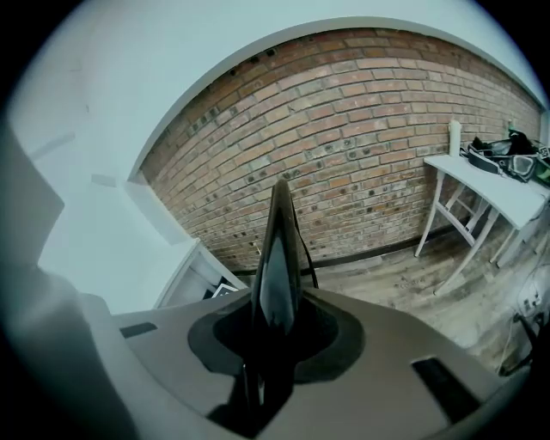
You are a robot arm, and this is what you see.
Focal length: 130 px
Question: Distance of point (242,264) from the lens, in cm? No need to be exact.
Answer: 123 cm

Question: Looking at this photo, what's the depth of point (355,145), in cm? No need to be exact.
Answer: 50 cm

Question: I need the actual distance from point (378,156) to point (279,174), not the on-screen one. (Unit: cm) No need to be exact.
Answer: 51 cm

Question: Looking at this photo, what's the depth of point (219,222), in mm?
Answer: 921 mm

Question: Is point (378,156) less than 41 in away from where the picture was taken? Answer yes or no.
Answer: yes

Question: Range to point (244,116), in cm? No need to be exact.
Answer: 49 cm

